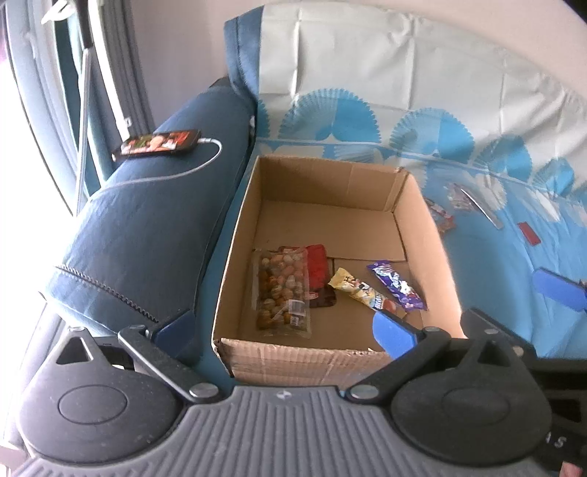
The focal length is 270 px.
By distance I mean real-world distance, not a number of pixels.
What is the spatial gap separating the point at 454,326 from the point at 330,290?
190mm

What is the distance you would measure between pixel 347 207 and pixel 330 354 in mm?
349

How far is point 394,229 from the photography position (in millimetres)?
495

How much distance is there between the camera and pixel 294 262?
0.408m

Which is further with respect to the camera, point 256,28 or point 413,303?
point 256,28

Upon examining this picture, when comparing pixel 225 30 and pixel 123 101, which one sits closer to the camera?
pixel 225 30

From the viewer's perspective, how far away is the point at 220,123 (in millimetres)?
546

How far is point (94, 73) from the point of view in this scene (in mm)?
518

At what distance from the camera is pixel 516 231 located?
530mm

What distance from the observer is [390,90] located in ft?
1.994

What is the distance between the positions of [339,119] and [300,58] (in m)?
0.196

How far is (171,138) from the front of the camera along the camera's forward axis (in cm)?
43.3

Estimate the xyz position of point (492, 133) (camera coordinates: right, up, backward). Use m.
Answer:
(0.614, 0.332, -0.590)

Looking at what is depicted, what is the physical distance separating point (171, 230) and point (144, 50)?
857 mm

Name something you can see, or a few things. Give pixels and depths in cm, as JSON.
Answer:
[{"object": "purple wrapper", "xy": [398, 288], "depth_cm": 38.1}, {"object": "yellow stick snack", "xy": [361, 290], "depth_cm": 37.5}, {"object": "red packet", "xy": [317, 266], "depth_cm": 42.7}, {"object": "sofa armrest", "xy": [147, 235], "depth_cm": 31.9}, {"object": "cardboard box", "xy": [305, 361], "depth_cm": 25.9}, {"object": "phone", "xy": [160, 143], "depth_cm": 42.2}]

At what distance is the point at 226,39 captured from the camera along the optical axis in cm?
56.5

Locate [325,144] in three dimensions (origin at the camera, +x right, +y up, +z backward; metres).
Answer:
(0.105, 0.268, -0.687)

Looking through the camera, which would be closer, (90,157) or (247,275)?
(247,275)
